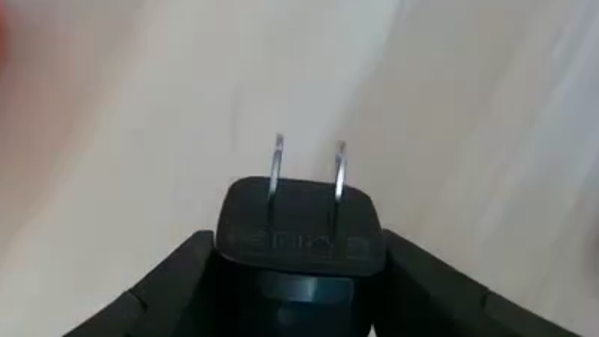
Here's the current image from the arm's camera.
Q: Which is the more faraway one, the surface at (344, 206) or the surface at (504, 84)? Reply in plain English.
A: The more distant is the surface at (504, 84).
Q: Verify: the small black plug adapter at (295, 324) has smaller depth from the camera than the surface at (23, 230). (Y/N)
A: Y
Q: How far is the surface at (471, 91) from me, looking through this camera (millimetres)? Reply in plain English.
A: About 192 millimeters.
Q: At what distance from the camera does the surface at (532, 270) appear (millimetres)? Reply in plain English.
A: 188 millimeters from the camera.
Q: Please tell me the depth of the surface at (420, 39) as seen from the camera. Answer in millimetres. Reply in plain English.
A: Somewhere near 194 millimeters.
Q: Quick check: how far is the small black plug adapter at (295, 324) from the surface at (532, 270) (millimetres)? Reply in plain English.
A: Roughly 134 millimeters.
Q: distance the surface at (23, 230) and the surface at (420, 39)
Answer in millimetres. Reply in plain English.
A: Roughly 179 millimeters.
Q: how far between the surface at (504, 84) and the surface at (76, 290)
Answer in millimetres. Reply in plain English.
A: Approximately 187 millimeters.
